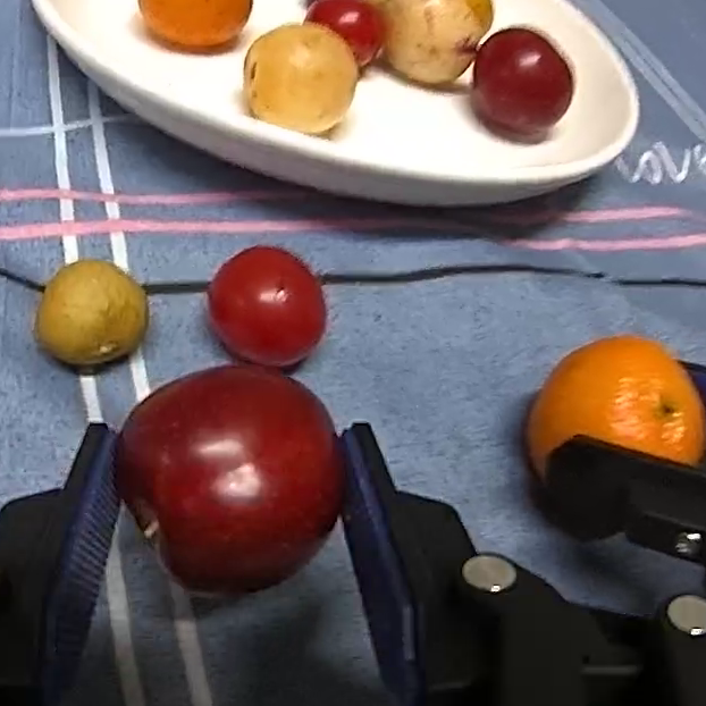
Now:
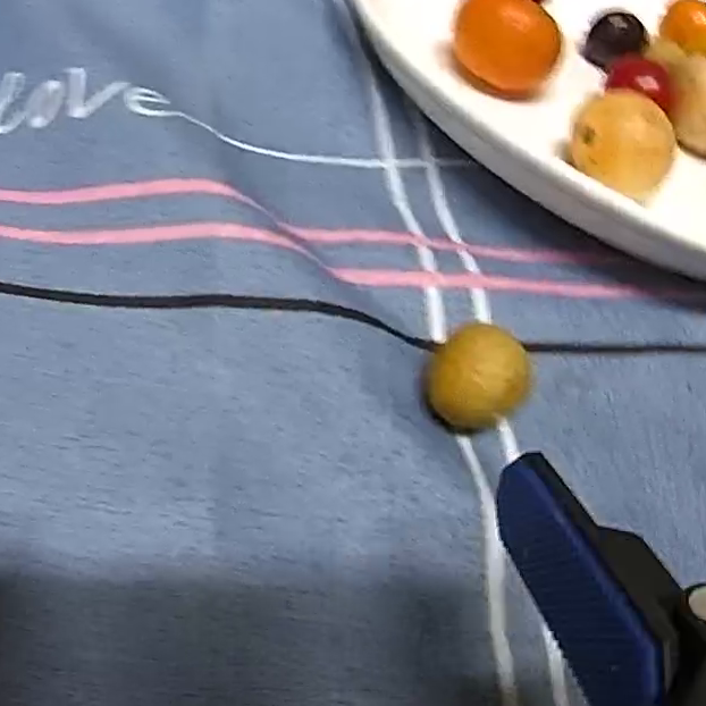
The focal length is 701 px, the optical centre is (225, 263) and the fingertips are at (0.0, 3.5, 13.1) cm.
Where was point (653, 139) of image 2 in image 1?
[315, 64]
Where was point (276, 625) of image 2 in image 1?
out of view
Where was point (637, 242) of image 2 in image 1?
[315, 174]
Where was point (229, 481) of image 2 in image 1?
out of view
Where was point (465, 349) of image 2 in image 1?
[59, 285]
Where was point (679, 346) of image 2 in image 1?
[365, 276]
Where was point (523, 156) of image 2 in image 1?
[168, 104]
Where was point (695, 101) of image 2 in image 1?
[404, 29]
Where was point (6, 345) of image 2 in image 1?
out of view
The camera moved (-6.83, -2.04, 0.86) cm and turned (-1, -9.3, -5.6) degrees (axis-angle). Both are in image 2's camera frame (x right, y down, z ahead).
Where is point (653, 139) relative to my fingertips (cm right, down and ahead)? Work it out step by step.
In image 1: (315, 64)
Lens distortion: too large to triangulate
Depth by eye ≈ 19.1 cm
Right of the camera ≈ 13.7 cm
Down from the camera ≈ -4.0 cm
Offset = (right, down, depth) - fingertips = (13.7, -4.0, 19.1) - (0.0, 3.5, 13.1) = (13.7, -7.5, 6.0) cm
Between the fingers? no
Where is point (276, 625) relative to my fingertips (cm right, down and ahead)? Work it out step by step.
In image 1: out of view, so can't triangulate
Depth by eye ≈ 12.9 cm
Right of the camera ≈ 1.0 cm
Down from the camera ≈ 7.4 cm
Offset = (right, down, depth) - fingertips = (1.0, 7.4, 12.9) - (0.0, 3.5, 13.1) = (1.0, 3.9, -0.2) cm
Between the fingers? no
